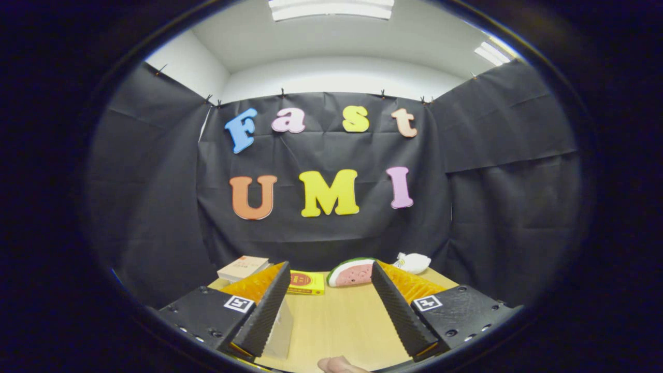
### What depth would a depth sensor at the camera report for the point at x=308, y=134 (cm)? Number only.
107.7

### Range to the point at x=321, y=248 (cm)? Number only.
95.7

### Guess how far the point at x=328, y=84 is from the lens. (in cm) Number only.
118.4

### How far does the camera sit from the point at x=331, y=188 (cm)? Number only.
103.3

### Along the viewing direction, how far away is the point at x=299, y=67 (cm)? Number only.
122.5

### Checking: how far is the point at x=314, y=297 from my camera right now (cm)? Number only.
55.5

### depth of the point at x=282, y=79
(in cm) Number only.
119.1

